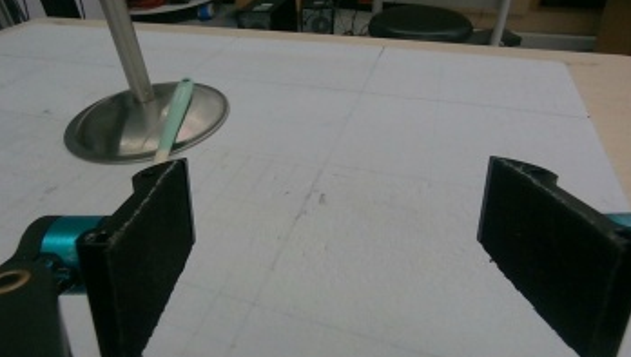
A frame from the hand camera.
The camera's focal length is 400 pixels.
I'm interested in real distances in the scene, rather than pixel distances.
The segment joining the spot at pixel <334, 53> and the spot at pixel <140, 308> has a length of 44 centimeters.
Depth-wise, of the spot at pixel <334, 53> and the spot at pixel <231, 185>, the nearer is the spot at pixel <231, 185>.
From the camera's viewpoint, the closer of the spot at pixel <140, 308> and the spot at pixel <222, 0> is the spot at pixel <140, 308>.
